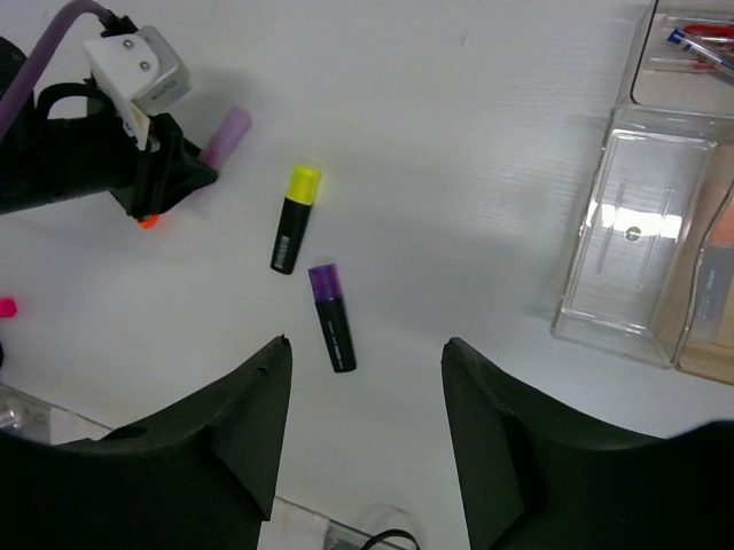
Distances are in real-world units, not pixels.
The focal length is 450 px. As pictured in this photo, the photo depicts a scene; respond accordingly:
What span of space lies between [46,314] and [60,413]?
13.4 cm

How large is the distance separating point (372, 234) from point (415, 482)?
24.8 cm

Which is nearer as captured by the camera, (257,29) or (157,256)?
(257,29)

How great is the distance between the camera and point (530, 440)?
0.228 feet

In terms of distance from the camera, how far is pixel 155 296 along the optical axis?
1.683ft

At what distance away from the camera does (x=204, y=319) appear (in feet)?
1.62

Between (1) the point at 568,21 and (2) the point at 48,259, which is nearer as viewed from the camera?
(1) the point at 568,21

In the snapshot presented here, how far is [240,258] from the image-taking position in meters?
0.47

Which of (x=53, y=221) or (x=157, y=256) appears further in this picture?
(x=53, y=221)

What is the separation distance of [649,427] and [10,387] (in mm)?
780

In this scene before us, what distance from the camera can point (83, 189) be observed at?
0.34 m

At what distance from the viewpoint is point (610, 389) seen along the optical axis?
0.37m

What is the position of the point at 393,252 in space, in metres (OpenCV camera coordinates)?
(0.017, -0.025, 0.413)

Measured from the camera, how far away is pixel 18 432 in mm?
605

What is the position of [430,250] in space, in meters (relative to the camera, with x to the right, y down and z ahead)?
(0.049, -0.027, 0.401)

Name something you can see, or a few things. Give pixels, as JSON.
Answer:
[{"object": "clear tray", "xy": [654, 160]}]

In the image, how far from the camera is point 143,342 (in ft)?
1.74

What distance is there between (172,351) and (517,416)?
510 mm
